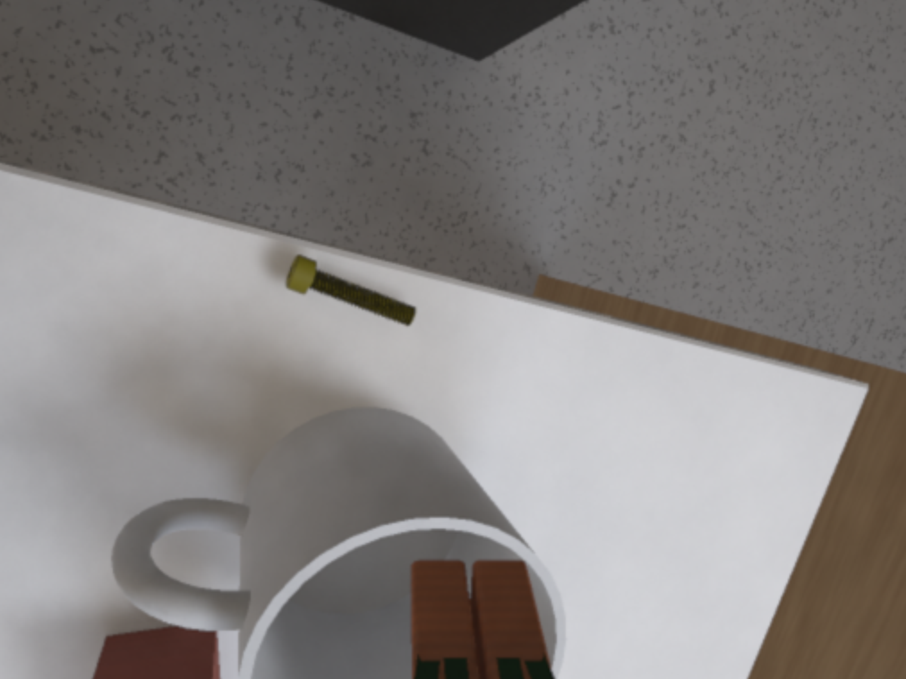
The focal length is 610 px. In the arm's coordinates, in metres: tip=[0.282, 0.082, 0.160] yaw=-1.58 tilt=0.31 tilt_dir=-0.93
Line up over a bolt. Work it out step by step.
Bolt: at (346, 291)
Going straight down, the gripper lands at: (348, 374)
Error right in the picture ~ -0.001 m
Error up in the picture ~ 0.032 m
Picture right, in the arm's axes = (cos(yaw), sin(yaw)) = (cos(-1.58), sin(-1.58)) = (-0.009, -1.000)
Picture up, in the arm's axes = (-sin(yaw), cos(yaw)) = (1.000, -0.009)
Move = error right * picture right + error up * picture up = -0.001 * (-0.009, -1.000) + 0.032 * (1.000, -0.009) = (0.032, 0.001) m
Goal = tip + move = (0.282, 0.082) + (0.032, 0.001) = (0.314, 0.083) m
Length of the move = sqrt(0.032**2 + 0.001**2) = 0.032 m
Lined up already (within 0.02 m)? 0.032 >= 0.02, so no
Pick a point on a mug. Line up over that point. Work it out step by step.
Mug: at (346, 610)
Going straight down, the gripper lands at: (348, 374)
Error right in the picture ~ -0.004 m
Error up in the picture ~ -0.097 m
Picture right, in the arm's axes = (cos(yaw), sin(yaw)) = (cos(-1.58), sin(-1.58)) = (-0.009, -1.000)
Picture up, in the arm's axes = (-sin(yaw), cos(yaw)) = (1.000, -0.009)
Move = error right * picture right + error up * picture up = -0.004 * (-0.009, -1.000) + (-0.097) * (1.000, -0.009) = (-0.097, 0.005) m
Goal = tip + move = (0.282, 0.082) + (-0.097, 0.005) = (0.185, 0.087) m
Length of the move = sqrt((-0.097)**2 + 0.005**2) = 0.097 m
Lined up already (within 0.02 m)? 0.097 >= 0.02, so no
